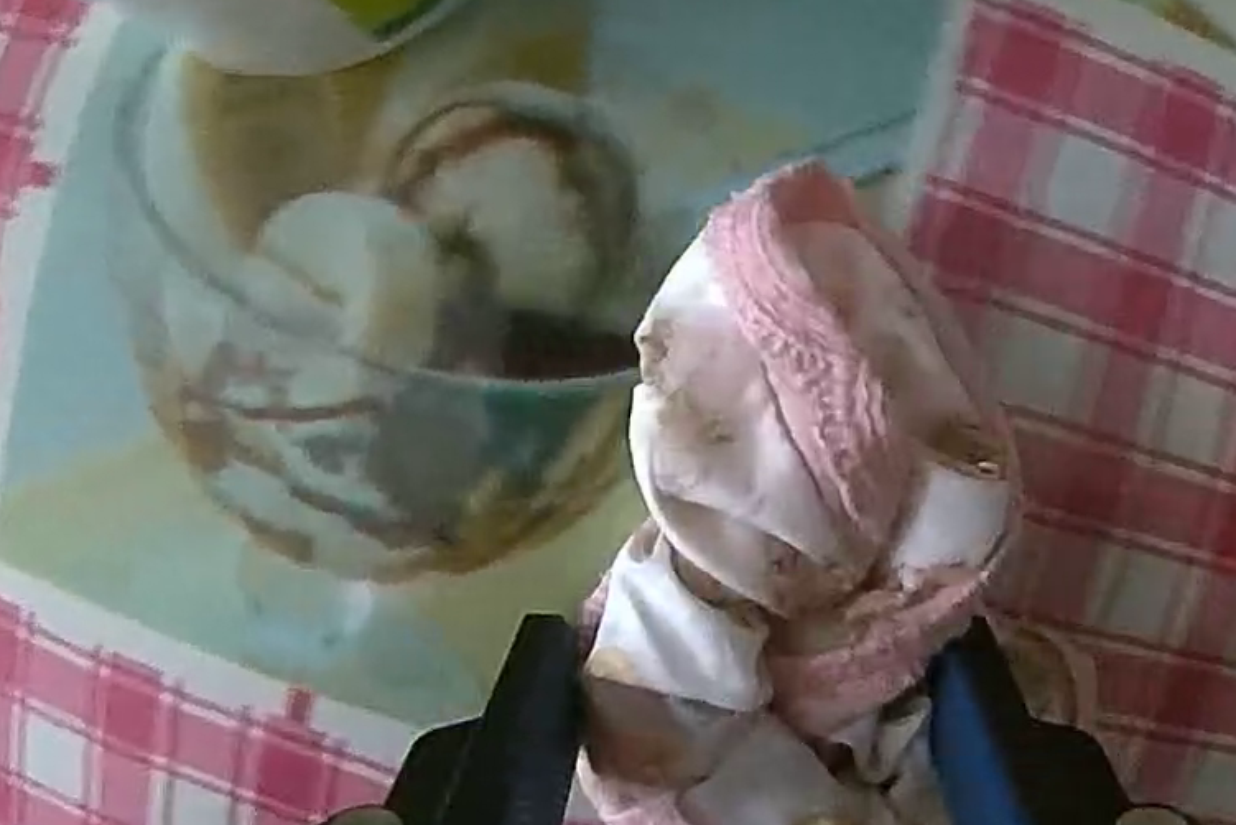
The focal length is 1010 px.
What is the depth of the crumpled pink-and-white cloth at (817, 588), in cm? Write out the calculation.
True size ≈ 4.1 cm
Opposite edges: (605, 576), (983, 598)
Apparent size = √((983 - 605)² + (598 - 576)²) = 379 px
Distance = focal length · true size / apparent size = 1010 · 4.1 / 379 = 10.9 cm
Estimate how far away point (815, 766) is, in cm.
11.0
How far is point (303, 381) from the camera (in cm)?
12.3
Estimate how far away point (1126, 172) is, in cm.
13.1
